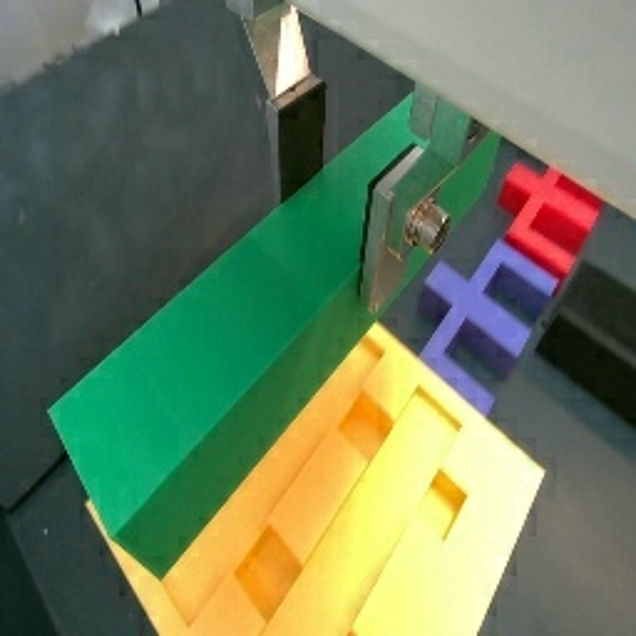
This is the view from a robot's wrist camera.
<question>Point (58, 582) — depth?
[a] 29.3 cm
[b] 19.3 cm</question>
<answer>[a] 29.3 cm</answer>
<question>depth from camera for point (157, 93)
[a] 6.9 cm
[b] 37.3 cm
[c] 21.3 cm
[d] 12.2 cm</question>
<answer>[b] 37.3 cm</answer>
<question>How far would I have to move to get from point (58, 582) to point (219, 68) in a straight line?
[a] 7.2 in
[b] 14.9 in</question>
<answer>[b] 14.9 in</answer>
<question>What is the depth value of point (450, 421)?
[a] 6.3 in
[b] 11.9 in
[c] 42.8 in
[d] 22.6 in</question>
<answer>[b] 11.9 in</answer>
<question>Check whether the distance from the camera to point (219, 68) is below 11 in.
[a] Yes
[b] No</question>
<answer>[b] No</answer>
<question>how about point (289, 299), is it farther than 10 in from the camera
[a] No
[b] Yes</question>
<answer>[a] No</answer>
